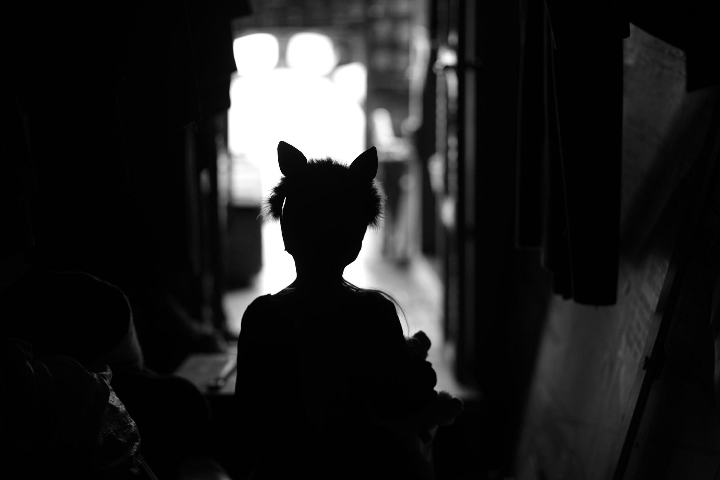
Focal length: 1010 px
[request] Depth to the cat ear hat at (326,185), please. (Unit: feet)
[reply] 6 feet.
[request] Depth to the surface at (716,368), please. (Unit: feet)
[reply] 6 feet.
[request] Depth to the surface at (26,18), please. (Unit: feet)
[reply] 6 feet.
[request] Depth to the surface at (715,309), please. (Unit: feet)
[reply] 6 feet.
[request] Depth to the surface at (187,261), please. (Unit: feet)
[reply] 9 feet.
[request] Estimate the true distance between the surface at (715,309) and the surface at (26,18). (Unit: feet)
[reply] 5 feet.
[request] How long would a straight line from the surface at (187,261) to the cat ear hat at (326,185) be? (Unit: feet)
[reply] 3 feet.
